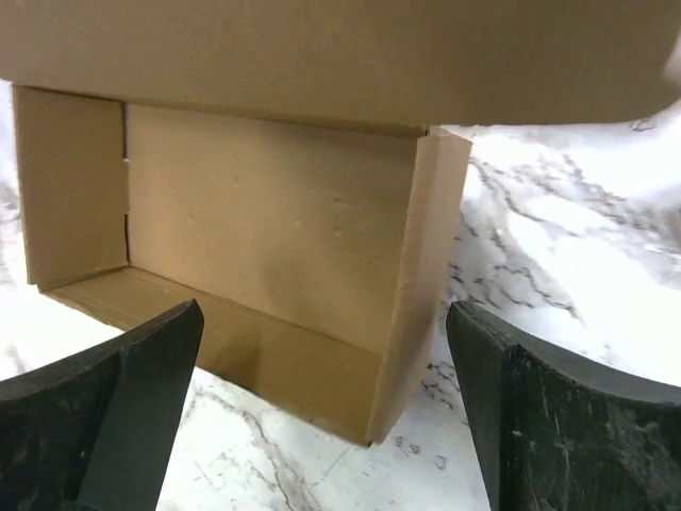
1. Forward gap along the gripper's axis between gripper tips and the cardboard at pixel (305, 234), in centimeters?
4.0 centimeters.
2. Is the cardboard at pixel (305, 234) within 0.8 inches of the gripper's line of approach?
Yes.
